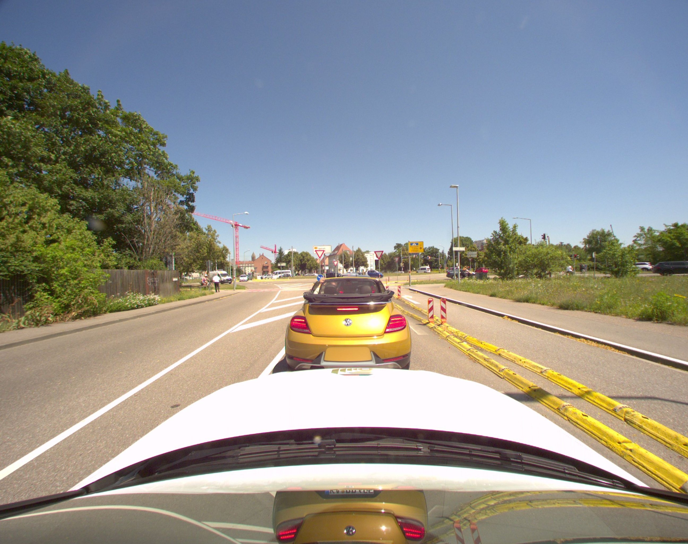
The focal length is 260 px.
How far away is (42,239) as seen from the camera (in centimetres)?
1068

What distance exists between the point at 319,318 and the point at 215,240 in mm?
39791

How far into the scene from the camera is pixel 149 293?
15.4 meters

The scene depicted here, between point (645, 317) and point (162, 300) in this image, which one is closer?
point (645, 317)

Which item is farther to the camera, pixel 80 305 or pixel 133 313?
pixel 133 313

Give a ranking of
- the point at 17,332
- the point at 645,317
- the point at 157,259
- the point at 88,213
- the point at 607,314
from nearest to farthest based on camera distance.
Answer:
the point at 645,317 → the point at 607,314 → the point at 17,332 → the point at 88,213 → the point at 157,259

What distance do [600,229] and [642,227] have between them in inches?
1246

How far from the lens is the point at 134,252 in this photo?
18431mm

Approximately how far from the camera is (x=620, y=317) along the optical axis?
267 inches

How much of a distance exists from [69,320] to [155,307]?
4.11 metres

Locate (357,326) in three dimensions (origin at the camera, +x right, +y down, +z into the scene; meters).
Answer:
(0.11, 0.72, 3.34)

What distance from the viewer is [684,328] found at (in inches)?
216

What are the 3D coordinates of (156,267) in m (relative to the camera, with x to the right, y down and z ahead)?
(-12.35, -0.17, 16.52)

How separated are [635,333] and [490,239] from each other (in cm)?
2034

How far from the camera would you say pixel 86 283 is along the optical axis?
9857 mm

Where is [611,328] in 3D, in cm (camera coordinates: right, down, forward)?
(607, 131, 594)

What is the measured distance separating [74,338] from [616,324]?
46.4ft

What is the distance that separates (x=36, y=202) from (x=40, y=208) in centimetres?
24

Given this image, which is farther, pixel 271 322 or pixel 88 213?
pixel 88 213

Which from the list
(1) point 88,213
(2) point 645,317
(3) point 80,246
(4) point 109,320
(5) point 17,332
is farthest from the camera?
(1) point 88,213

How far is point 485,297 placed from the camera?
12843 millimetres

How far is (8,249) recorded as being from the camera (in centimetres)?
986

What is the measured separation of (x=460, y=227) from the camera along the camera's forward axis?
20.9 m
